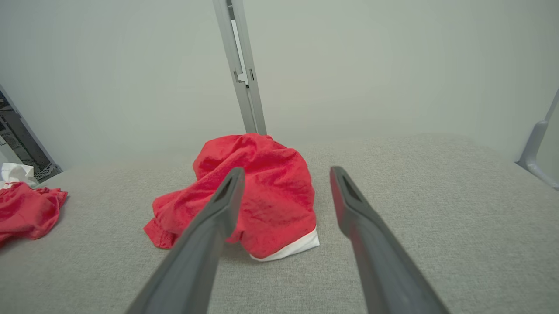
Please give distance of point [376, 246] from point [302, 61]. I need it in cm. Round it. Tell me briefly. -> Roughly 67 cm.
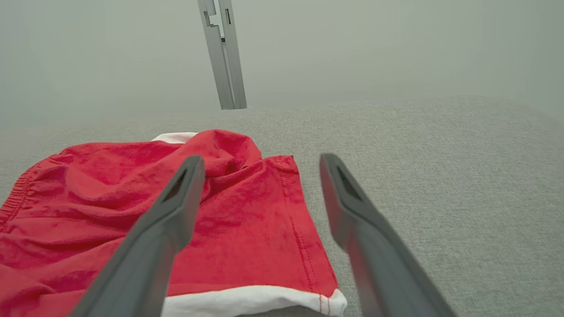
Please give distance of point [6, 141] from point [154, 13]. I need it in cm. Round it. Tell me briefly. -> Roughly 43 cm.
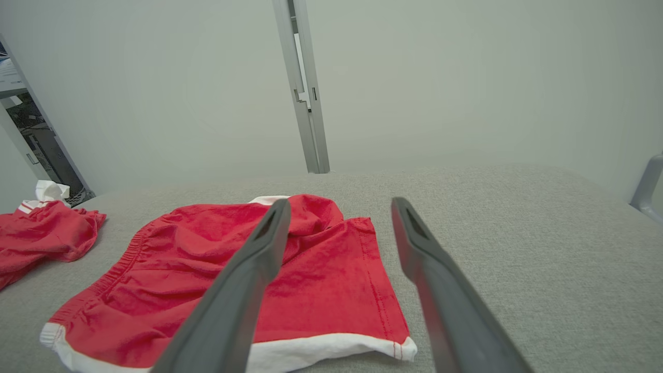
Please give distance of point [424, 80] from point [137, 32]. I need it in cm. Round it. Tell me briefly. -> Roughly 82 cm.
